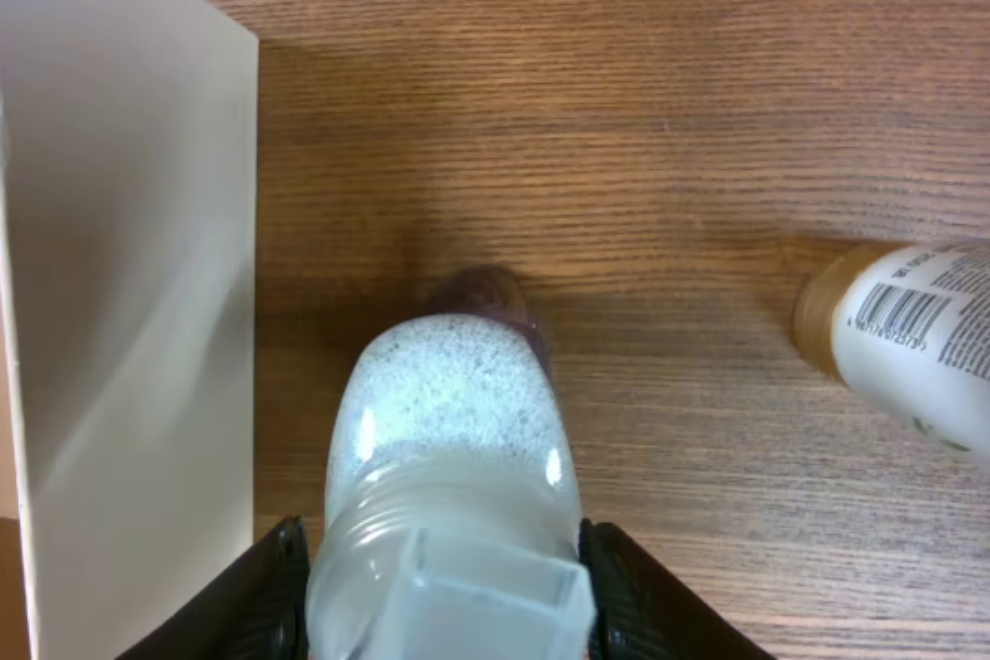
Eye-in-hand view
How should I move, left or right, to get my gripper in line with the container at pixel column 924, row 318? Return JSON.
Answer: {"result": "right"}
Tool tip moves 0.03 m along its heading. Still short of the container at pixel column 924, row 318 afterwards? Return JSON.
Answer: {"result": true}
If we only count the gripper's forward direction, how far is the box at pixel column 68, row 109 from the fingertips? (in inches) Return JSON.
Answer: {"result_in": 1.6}
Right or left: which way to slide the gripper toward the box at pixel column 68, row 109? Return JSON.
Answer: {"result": "left"}
